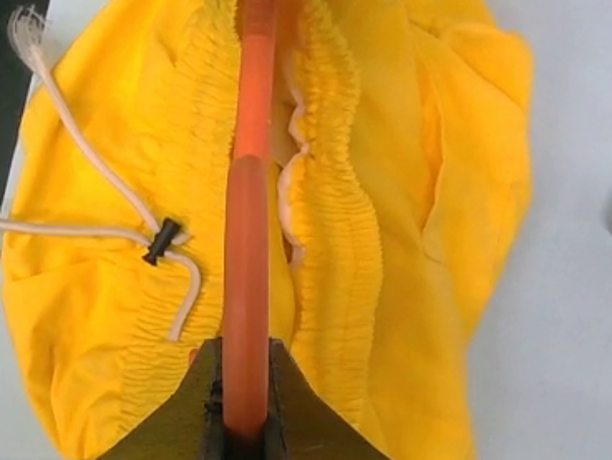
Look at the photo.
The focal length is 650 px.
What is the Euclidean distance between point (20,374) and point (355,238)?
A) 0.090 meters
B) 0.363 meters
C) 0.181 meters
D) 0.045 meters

C) 0.181 meters

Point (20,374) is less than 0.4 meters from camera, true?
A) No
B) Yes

B) Yes

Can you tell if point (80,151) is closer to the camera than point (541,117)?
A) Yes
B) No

A) Yes

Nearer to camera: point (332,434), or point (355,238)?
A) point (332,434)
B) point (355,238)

A) point (332,434)

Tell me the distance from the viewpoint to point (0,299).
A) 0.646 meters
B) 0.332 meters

B) 0.332 meters

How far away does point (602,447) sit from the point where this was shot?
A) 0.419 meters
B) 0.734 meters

A) 0.419 meters

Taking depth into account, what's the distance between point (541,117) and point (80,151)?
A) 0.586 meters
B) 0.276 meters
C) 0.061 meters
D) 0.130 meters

B) 0.276 meters

